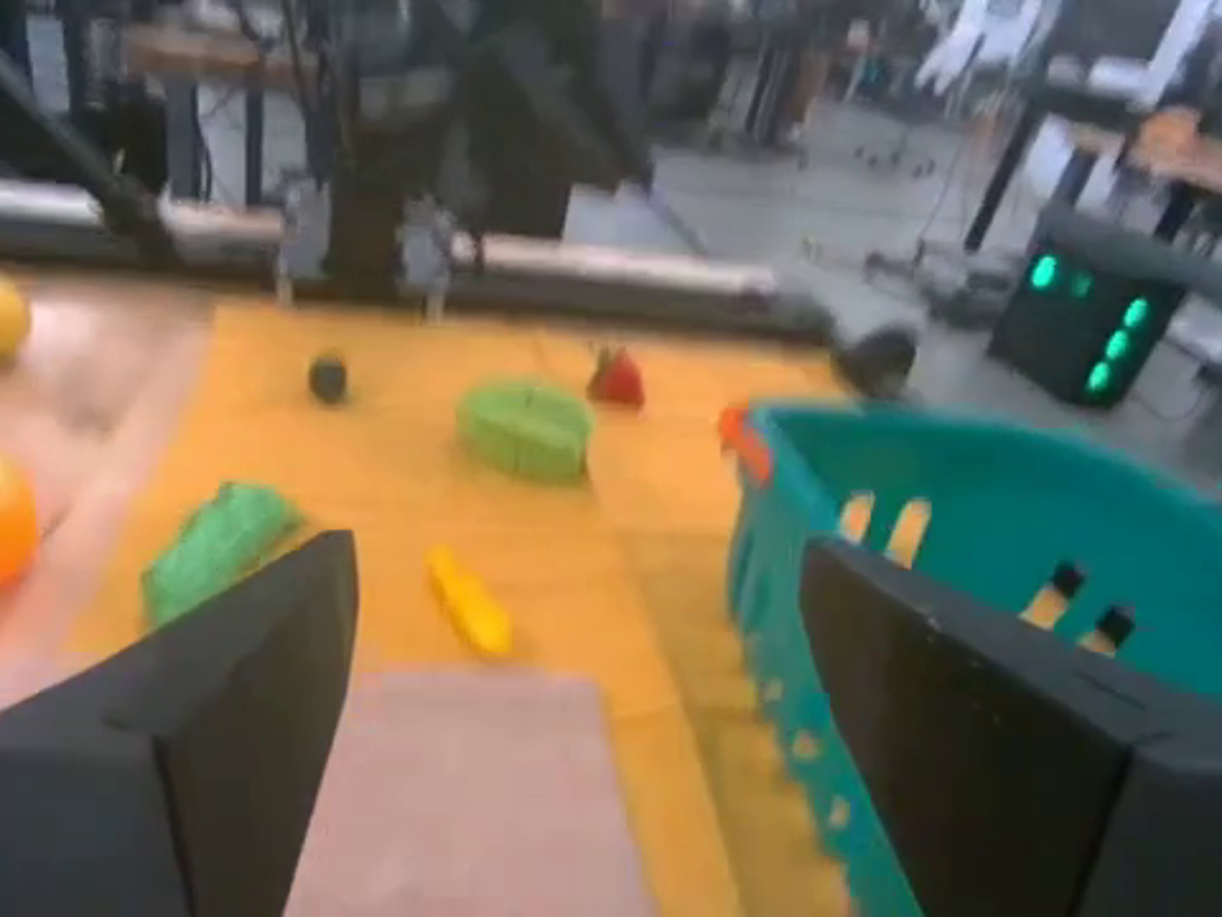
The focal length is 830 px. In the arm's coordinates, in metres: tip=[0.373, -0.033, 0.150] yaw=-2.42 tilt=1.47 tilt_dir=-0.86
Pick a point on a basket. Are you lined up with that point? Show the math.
Basket: pixel (1004, 508)
Where the gripper would land if it went straight down: below the image
Error right in the image ≈ 0.219 m
Error up in the image ≈ 0.217 m
Image right, in the arm's axes = (cos(yaw), sin(yaw)) = (cos(-2.42), sin(-2.42)) = (-0.751, -0.661)
Image up, in the arm's axes = (-sin(yaw), cos(yaw)) = (0.661, -0.751)
Move = error right × image right + error up × image up = 0.219 × (-0.751, -0.661) + 0.217 × (0.661, -0.751) = (-0.021, -0.308) m
Target = tip + move = (0.373, -0.033) + (-0.021, -0.308) = (0.352, -0.341) m
Length of the move = √((-0.021)² + (-0.308)²) = 0.309 m
Lined up (within 0.02 m)? 0.309 ≥ 0.02, so no
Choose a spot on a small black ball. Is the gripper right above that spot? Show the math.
Small black ball: pixel (327, 378)
Where the gripper would land if it went straight down: below the image
Error right in the image ≈ -0.093 m
Error up in the image ≈ 0.346 m
Image right, in the arm's axes = (cos(yaw), sin(yaw)) = (cos(-2.42), sin(-2.42)) = (-0.751, -0.661)
Image up, in the arm's axes = (-sin(yaw), cos(yaw)) = (0.661, -0.751)
Move = error right × image right + error up × image up = -0.093 × (-0.751, -0.661) + 0.346 × (0.661, -0.751) = (0.299, -0.198) m
Target = tip + move = (0.373, -0.033) + (0.299, -0.198) = (0.672, -0.231) m
Length of the move = √(0.299² + (-0.198)²) = 0.359 m
Lined up (within 0.02 m)? 0.359 ≥ 0.02, so no
